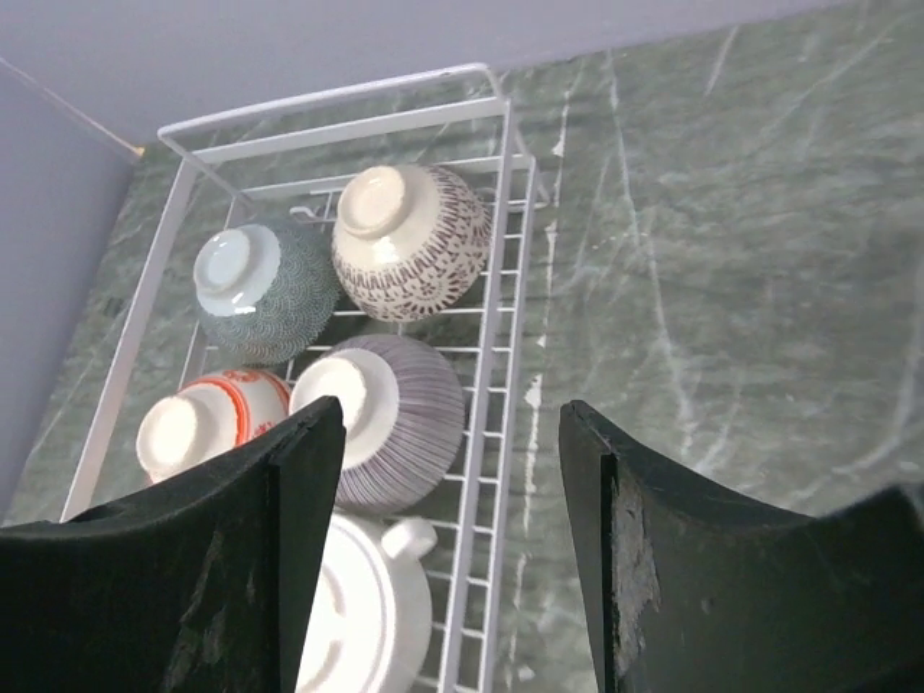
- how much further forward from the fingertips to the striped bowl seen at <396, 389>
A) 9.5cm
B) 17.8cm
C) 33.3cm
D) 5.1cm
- A
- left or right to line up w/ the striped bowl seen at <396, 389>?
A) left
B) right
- A
